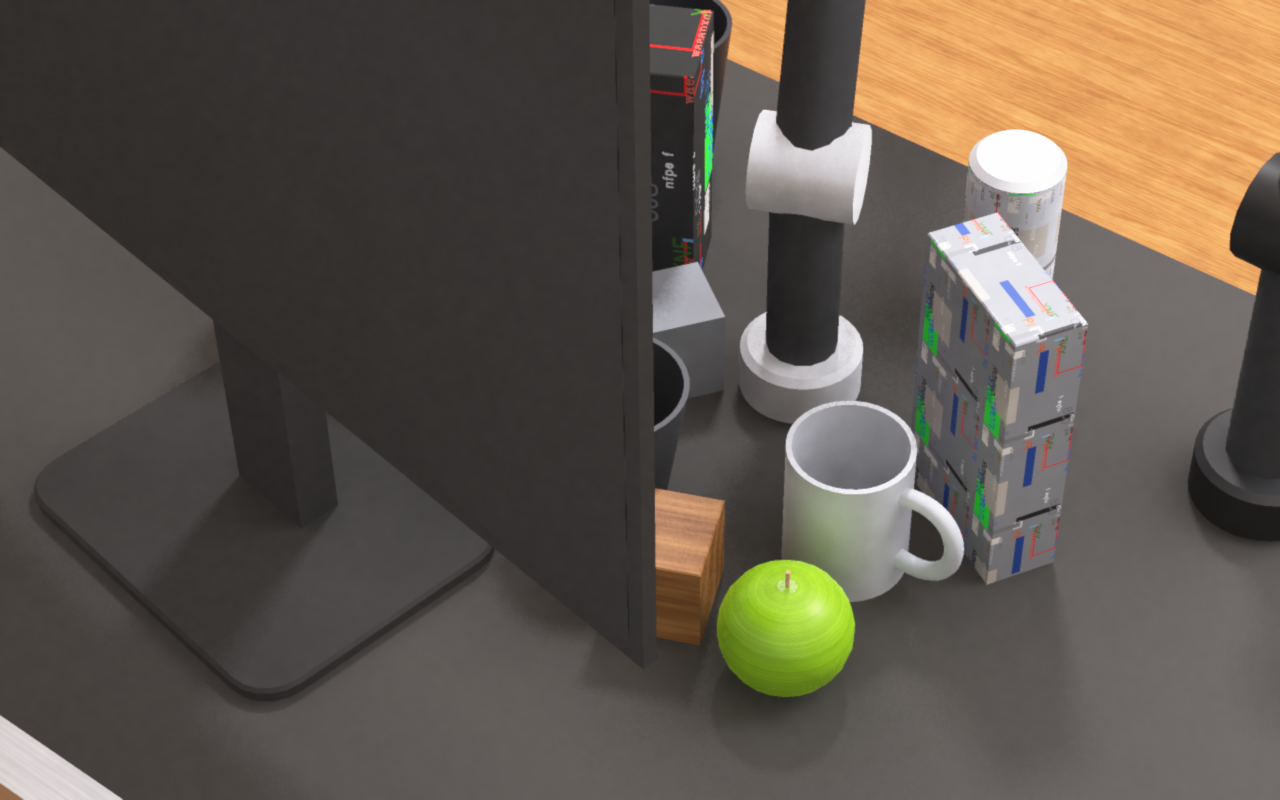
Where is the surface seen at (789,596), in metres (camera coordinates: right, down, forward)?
(0.074, 0.097, 1.299)

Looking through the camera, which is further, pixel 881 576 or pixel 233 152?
pixel 881 576

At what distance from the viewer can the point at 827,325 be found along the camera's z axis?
1442 mm

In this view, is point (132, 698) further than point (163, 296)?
No

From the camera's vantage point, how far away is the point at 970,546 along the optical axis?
54.81 inches

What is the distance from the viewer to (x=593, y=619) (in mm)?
1177

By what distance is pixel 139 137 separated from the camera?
128.5 centimetres

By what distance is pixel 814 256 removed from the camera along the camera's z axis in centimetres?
140.1

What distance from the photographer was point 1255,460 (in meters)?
1.386

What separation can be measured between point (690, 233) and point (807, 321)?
10.8 centimetres

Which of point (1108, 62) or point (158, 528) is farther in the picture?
point (1108, 62)

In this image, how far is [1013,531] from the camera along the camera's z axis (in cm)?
136.5

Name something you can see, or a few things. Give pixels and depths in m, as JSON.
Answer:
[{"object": "monitor", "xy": [368, 287], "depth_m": 1.178}]

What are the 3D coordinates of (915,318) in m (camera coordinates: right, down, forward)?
(0.160, -0.047, 1.536)

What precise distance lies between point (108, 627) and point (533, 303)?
413mm

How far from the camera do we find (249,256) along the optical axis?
4.127ft

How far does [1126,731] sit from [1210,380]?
264mm

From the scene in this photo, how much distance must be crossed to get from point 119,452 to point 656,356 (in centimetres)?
30.3
